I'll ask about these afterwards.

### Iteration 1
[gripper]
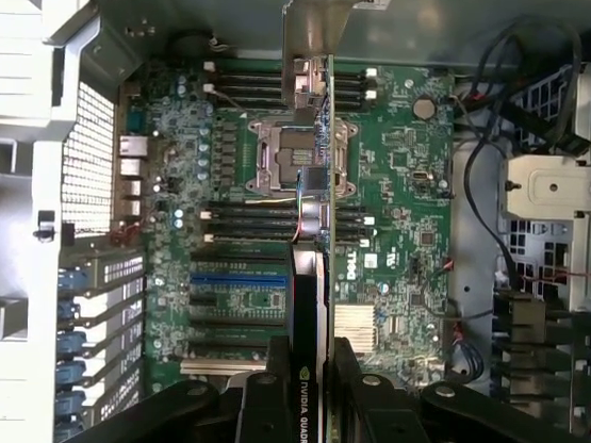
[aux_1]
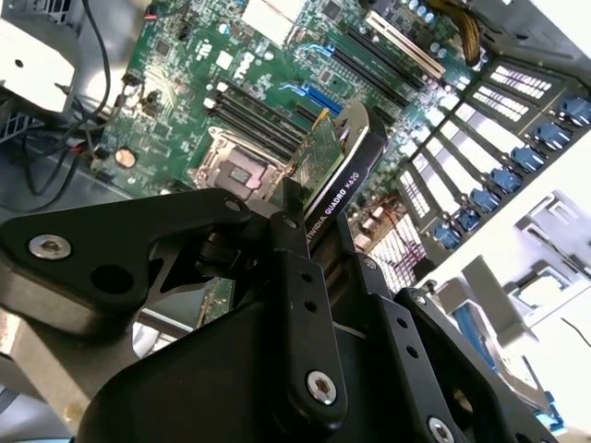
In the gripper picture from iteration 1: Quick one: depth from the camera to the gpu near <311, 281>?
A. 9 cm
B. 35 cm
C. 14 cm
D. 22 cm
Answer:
C
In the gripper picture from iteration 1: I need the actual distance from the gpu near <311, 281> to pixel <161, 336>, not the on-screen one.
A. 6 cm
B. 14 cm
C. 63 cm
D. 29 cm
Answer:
D

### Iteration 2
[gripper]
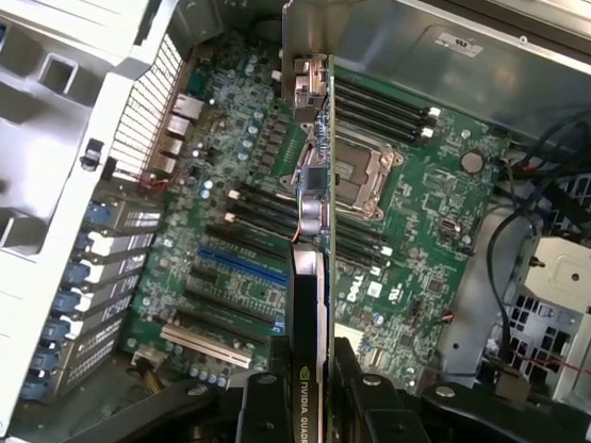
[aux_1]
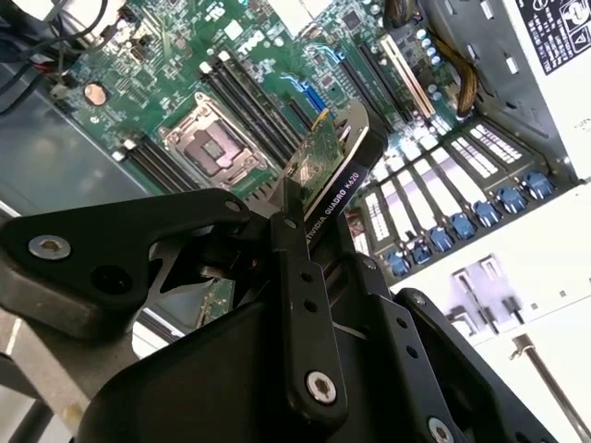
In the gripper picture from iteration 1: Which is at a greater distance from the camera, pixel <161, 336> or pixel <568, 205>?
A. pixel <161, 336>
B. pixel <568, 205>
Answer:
A
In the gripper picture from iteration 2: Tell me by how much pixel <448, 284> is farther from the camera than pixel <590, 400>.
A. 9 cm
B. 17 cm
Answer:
A
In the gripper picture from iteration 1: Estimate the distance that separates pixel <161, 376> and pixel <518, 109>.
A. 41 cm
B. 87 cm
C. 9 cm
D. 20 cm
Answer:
A
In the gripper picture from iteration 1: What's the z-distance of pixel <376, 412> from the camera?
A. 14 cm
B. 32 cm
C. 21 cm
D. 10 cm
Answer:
D
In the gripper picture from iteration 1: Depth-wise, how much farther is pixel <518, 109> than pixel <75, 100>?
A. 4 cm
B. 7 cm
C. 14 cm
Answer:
C
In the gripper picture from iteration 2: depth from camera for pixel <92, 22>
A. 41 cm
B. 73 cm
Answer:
A
